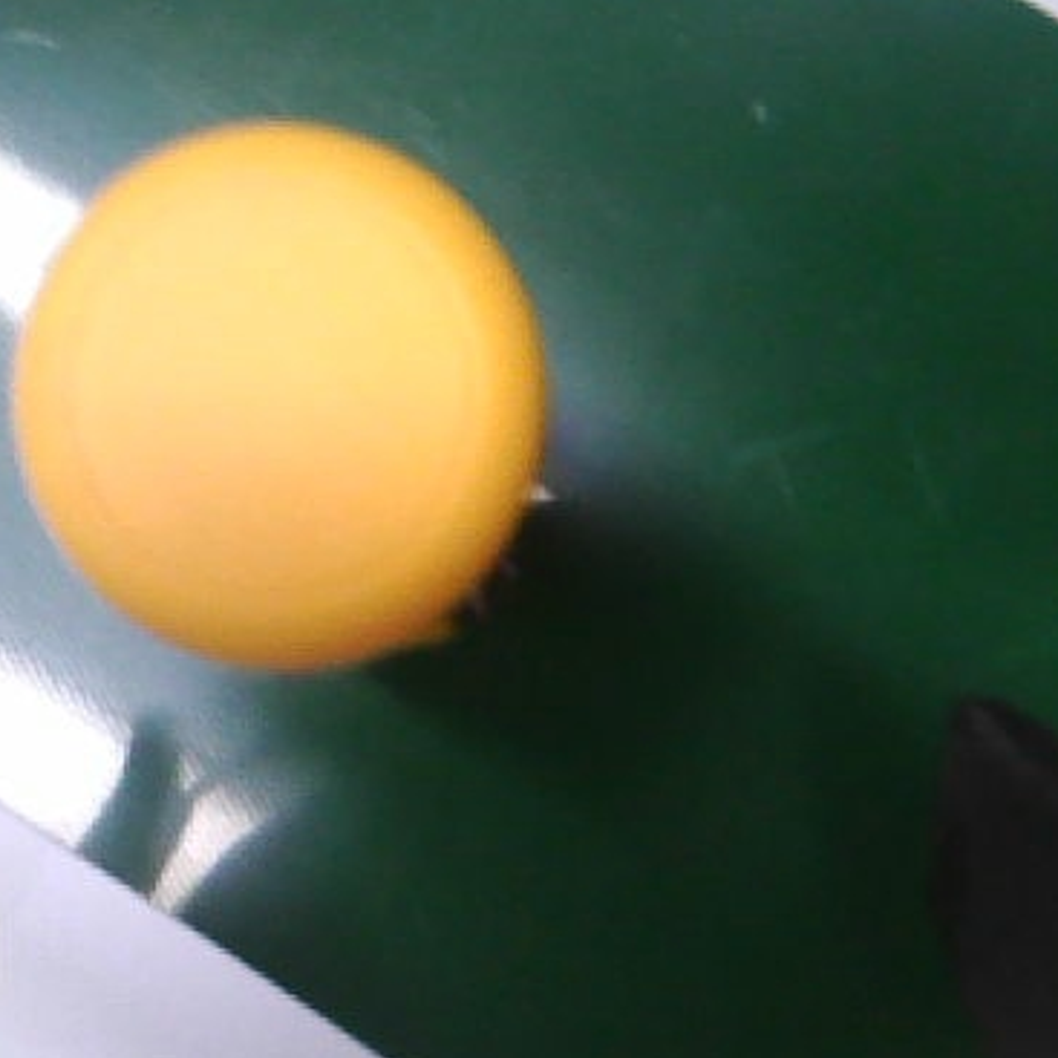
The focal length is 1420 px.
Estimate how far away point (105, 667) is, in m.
0.17
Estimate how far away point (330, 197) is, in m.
0.08
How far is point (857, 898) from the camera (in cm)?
16.9
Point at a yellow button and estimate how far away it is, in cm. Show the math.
Pixel: (283, 387)
Edges: (139, 621), (430, 174)
Apparent size = sqrt((430 - 139)**2 + (621 - 174)**2) = 533 px
Physical size ~ 3.2 cm
Distance from the camera = focal length * physical size / apparent size = 1420 * 3.2 / 533 = 8.5 cm
